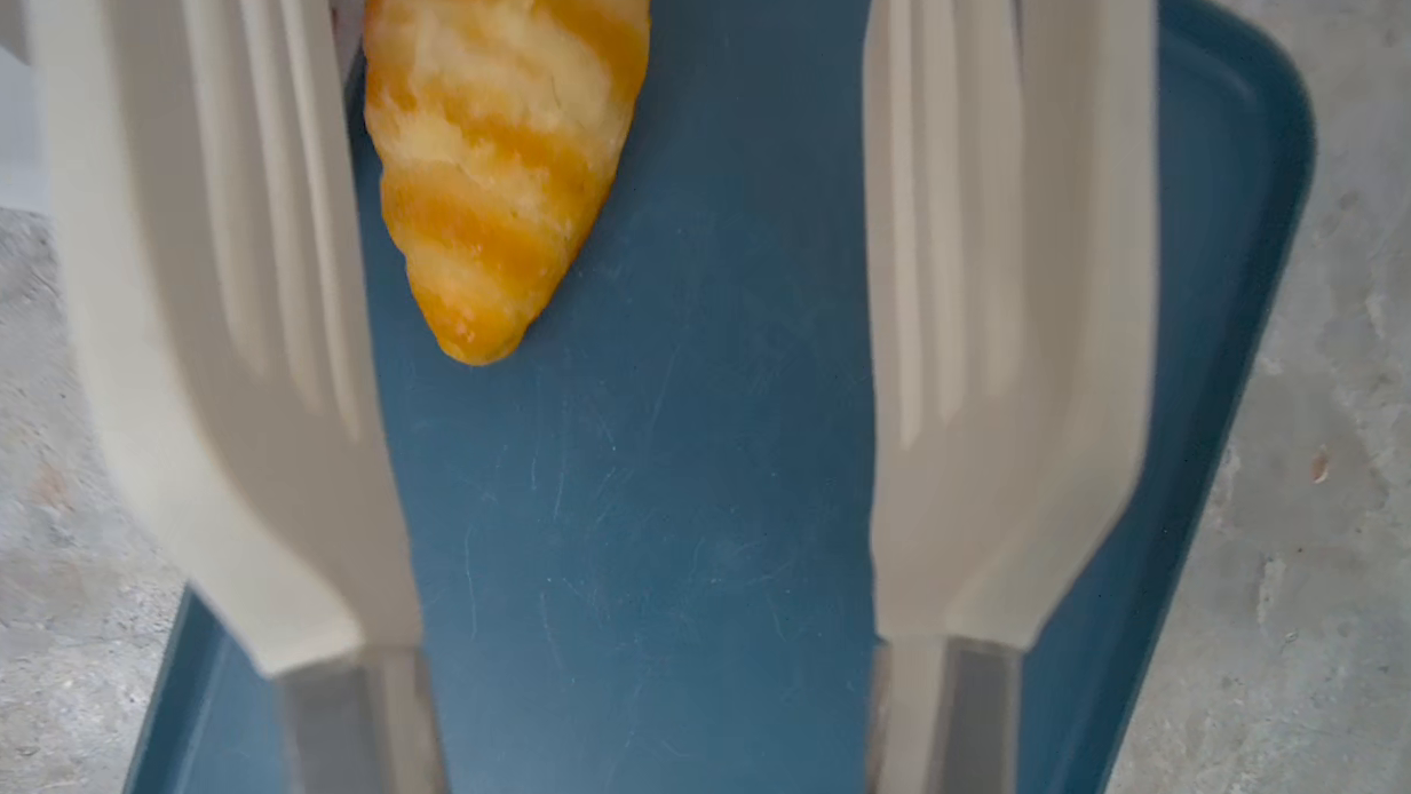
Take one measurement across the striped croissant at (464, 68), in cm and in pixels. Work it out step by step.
Actual size ≈ 6.4 cm
Edges: (367, 68), (644, 68)
Size in the image = 644 − 367 = 277 px
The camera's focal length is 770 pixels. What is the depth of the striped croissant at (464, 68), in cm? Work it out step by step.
Distance = focal length × actual size / size in the image = 770 × 6.4 / 277 = 17.8 cm
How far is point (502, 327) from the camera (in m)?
0.193
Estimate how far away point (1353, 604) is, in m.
0.263
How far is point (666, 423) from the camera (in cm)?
22.3
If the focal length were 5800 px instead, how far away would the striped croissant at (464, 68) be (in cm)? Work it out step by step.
Distance = focal length × actual size / size in the image = 5800 × 6.4 / 277 = 134.0 cm
